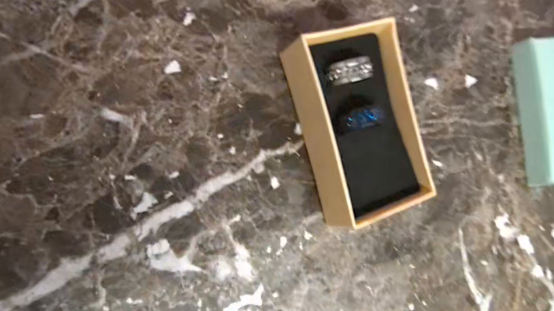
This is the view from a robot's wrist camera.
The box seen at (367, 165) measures 0.052 m across.
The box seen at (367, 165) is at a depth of 0.206 m.
